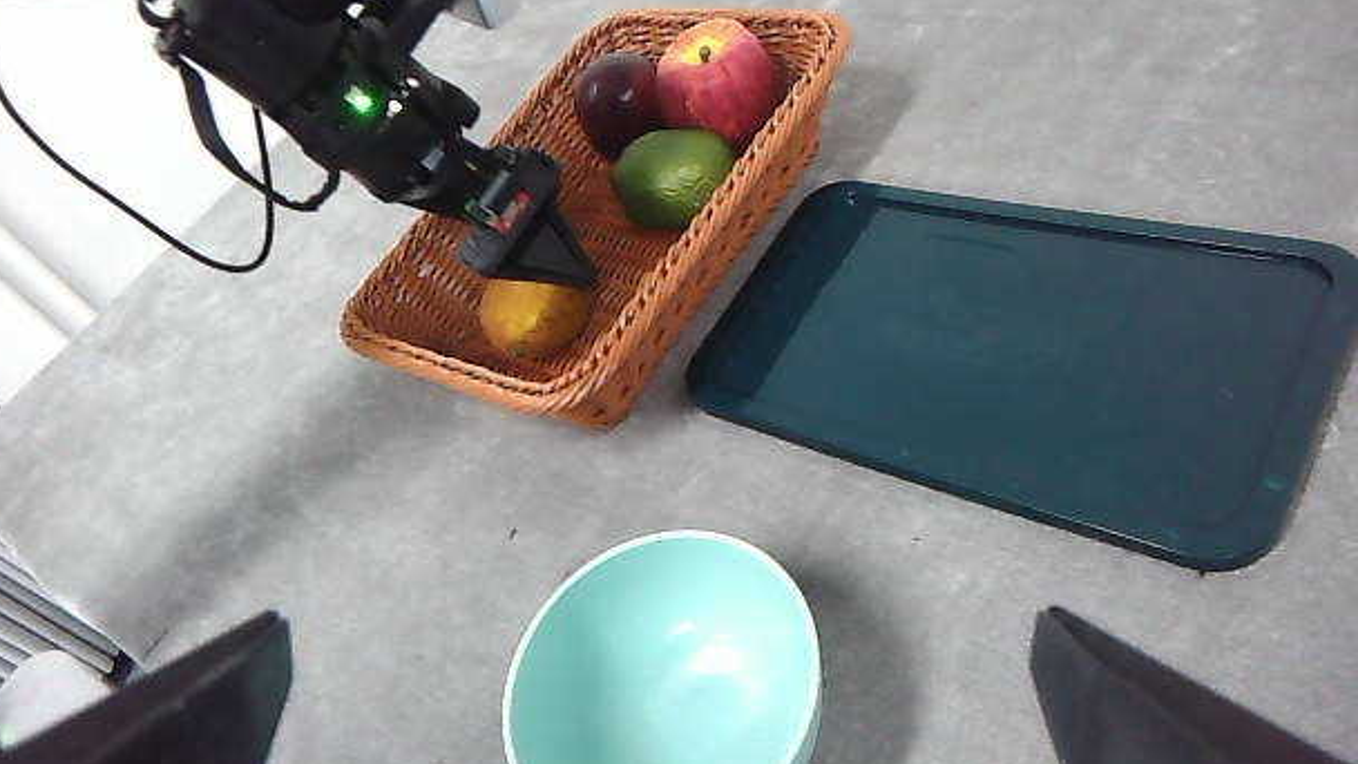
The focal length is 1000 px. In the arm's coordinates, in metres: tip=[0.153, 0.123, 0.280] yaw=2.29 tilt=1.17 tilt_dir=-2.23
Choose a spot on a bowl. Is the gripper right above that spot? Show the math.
Bowl: at (664, 695)
Spot straight below the gripper: below the image
Error right in the image ≈ -0.102 m
Error up in the image ≈ 0.128 m
Image right, in the arm's axes = (cos(yaw), sin(yaw)) = (cos(2.29), sin(2.29)) = (-0.659, 0.752)
Image up, in the arm's axes = (-sin(yaw), cos(yaw)) = (-0.752, -0.659)
Move = error right · image right + error up · image up = -0.102 · (-0.659, 0.752) + 0.128 · (-0.752, -0.659) = (-0.029, -0.161) m
Goal = tip + move = (0.153, 0.123) + (-0.029, -0.161) = (0.124, -0.038) m
Length of the move = √((-0.029)² + (-0.161)²) = 0.164 m
Lined up (within 0.02 m)? 0.164 ≥ 0.02, so no
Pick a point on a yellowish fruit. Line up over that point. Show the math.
Yellowish fruit: at (534, 313)
Spot straight below the gripper: below the image
Error right in the image ≈ -0.159 m
Error up in the image ≈ 0.335 m
Image right, in the arm's axes = (cos(yaw), sin(yaw)) = (cos(2.29), sin(2.29)) = (-0.659, 0.752)
Image up, in the arm's axes = (-sin(yaw), cos(yaw)) = (-0.752, -0.659)
Move = error right · image right + error up · image up = -0.159 · (-0.659, 0.752) + 0.335 · (-0.752, -0.659) = (-0.147, -0.340) m
Goal = tip + move = (0.153, 0.123) + (-0.147, -0.340) = (0.006, -0.217) m
Length of the move = √((-0.147)² + (-0.340)²) = 0.370 m
Already lined up (within 0.02 m)? 0.370 ≥ 0.02, so no
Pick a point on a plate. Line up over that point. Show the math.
Plate: at (1024, 369)
Spot straight below the gripper: below the image
Error right in the image ≈ 0.066 m
Error up in the image ≈ 0.253 m
Image right, in the arm's axes = (cos(yaw), sin(yaw)) = (cos(2.29), sin(2.29)) = (-0.659, 0.752)
Image up, in the arm's axes = (-sin(yaw), cos(yaw)) = (-0.752, -0.659)
Move = error right · image right + error up · image up = 0.066 · (-0.659, 0.752) + 0.253 · (-0.752, -0.659) = (-0.234, -0.117) m
Goal = tip + move = (0.153, 0.123) + (-0.234, -0.117) = (-0.081, 0.006) m
Length of the move = √((-0.234)² + (-0.117)²) = 0.262 m
Already lined up (within 0.02 m)? 0.262 ≥ 0.02, so no
